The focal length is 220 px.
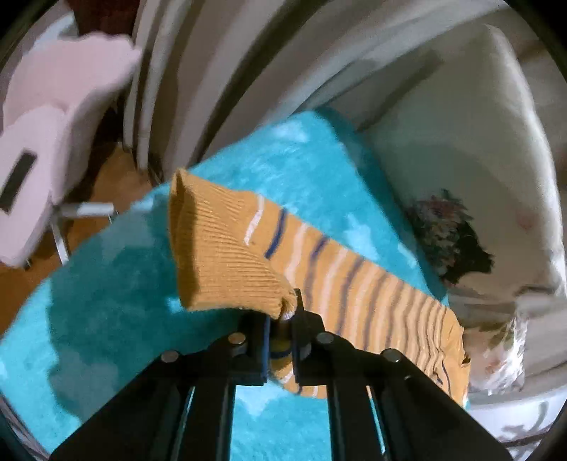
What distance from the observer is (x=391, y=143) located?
0.863ft

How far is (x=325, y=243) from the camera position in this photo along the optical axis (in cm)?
17.2

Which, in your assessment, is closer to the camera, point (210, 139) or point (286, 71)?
point (286, 71)

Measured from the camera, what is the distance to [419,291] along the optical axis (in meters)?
0.243

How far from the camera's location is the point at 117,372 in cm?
7.9

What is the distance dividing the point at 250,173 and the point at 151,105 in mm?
623

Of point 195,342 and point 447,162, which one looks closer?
point 195,342

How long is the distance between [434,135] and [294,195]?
0.672 feet

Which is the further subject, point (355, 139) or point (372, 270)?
point (355, 139)

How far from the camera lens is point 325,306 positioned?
160mm

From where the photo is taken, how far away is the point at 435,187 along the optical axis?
23.9cm

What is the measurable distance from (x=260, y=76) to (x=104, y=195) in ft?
2.538

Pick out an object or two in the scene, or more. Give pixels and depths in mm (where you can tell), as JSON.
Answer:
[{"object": "beige curtain", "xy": [248, 71], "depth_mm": 284}, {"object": "pink swivel chair", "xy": [46, 160]}, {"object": "blanket", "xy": [106, 319], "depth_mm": 86}]

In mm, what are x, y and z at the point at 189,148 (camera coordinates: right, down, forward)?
(-206, -197, 429)

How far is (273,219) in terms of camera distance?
151mm

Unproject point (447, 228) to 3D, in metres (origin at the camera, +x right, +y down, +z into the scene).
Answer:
(0.236, -0.011, 0.242)

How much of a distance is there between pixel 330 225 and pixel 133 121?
0.833 metres

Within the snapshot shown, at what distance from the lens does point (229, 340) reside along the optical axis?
0.076 meters
